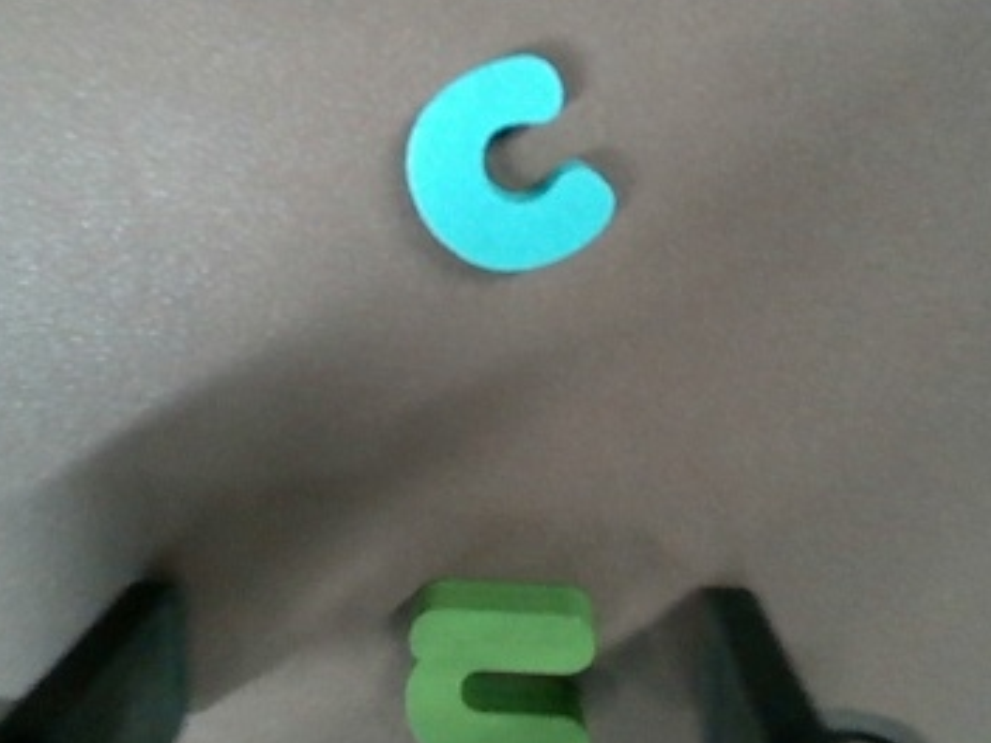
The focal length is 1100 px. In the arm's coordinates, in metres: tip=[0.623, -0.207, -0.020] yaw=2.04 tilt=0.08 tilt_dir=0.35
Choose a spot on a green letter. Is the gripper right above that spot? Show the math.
Green letter: pixel (502, 674)
Spot straight below the gripper: (441, 652)
Error right in the image ≈ 0.010 m
Error up in the image ≈ 0.005 m, ignoring height (the point only appears below the landing spot because of the viewpoint)
Image right, in the arm's axes = (cos(yaw), sin(yaw)) = (cos(2.04), sin(2.04)) = (-0.452, 0.892)
Image up, in the arm's axes = (-sin(yaw), cos(yaw)) = (-0.892, -0.452)
Move = error right * image right + error up * image up = 0.010 * (-0.452, 0.892) + 0.005 * (-0.892, -0.452) = (-0.009, 0.007) m
Target = tip + move = (0.623, -0.207) + (-0.009, 0.007) = (0.614, -0.200) m
Distance to move = sqrt((-0.009)^2 + 0.007^2) = 0.011 m
Lined up (within 0.02 m)? 0.011 < 0.02, so yes
